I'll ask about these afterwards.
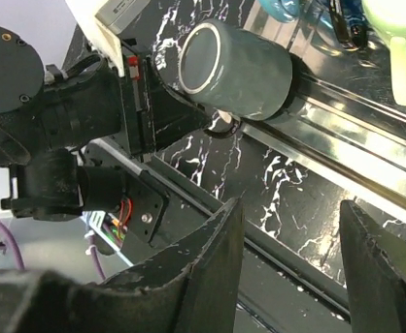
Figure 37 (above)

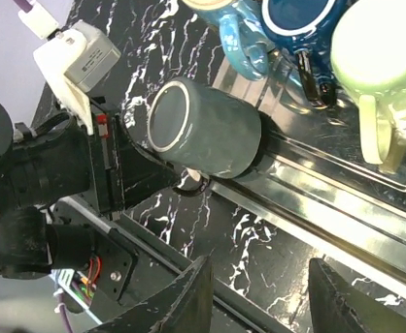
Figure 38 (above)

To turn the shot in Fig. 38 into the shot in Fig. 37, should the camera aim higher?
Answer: no
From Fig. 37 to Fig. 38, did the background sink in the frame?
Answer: yes
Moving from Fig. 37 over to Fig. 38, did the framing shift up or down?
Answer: up
